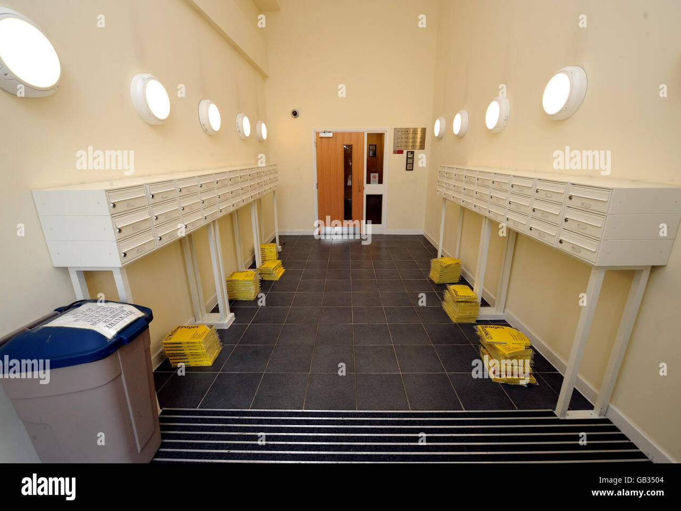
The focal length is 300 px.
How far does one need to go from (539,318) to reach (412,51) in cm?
528

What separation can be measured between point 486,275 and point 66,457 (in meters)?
3.81

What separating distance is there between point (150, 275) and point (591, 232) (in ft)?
9.82

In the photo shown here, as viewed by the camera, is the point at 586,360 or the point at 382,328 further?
the point at 382,328

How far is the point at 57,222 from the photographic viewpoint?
60.2 inches

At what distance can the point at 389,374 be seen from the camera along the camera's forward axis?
2409 mm

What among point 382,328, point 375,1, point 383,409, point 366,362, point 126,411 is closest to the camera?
point 126,411

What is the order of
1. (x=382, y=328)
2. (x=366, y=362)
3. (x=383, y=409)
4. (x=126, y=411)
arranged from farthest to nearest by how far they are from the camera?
(x=382, y=328)
(x=366, y=362)
(x=383, y=409)
(x=126, y=411)

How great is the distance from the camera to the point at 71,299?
1713 mm

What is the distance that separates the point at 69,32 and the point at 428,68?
5589 mm

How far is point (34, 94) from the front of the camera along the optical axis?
1442 mm

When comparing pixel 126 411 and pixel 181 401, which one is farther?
pixel 181 401

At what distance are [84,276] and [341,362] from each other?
6.14 feet

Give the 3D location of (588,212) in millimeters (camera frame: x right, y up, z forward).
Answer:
(1360, 235, 1636)

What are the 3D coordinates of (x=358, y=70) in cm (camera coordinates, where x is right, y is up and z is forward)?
(36, 353, 574)

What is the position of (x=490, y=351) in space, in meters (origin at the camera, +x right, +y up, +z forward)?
(1.27, -0.81, 2.53)

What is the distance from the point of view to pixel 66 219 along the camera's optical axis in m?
1.52

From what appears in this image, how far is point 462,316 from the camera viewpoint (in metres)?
3.11

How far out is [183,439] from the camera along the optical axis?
6.09ft

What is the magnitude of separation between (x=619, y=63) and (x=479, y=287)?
208 cm

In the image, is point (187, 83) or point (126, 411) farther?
point (187, 83)

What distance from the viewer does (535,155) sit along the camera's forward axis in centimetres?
259

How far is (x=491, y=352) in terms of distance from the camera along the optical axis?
2505mm
